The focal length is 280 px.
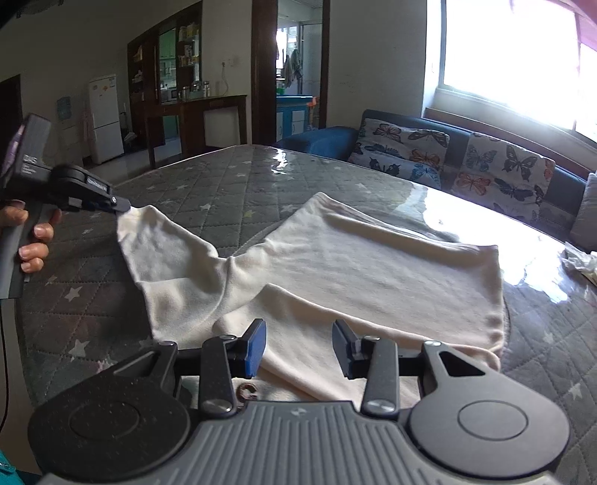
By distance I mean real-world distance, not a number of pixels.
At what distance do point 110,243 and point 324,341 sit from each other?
32.1cm

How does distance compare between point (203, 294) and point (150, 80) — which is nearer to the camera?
point (203, 294)

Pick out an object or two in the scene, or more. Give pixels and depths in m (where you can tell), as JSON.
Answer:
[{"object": "cream garment", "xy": [358, 269], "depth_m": 0.296}, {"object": "crumpled white cloth", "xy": [582, 261]}, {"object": "grey star-quilted mattress", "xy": [224, 178], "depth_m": 0.526}, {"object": "bright window", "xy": [503, 56]}]

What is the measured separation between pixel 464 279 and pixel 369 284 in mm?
122

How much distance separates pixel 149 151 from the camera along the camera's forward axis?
100.22 inches

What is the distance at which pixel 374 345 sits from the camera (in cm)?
9.3

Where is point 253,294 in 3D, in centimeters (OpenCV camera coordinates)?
(-4.2, 3.3, 25.4)

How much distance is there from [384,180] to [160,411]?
0.569 metres

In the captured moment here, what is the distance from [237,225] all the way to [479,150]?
1.656 meters

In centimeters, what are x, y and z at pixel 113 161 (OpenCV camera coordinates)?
(-290.6, -152.2, 345.0)

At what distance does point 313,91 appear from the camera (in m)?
3.641

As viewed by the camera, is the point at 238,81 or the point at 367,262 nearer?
the point at 367,262

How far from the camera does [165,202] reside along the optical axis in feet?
1.429

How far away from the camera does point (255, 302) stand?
0.768 feet

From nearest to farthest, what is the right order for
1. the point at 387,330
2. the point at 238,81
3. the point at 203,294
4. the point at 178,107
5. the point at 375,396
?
the point at 375,396, the point at 387,330, the point at 203,294, the point at 178,107, the point at 238,81

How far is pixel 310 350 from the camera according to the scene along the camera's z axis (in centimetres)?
20.6

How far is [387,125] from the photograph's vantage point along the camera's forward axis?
1.643 m

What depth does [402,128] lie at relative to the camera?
5.203ft
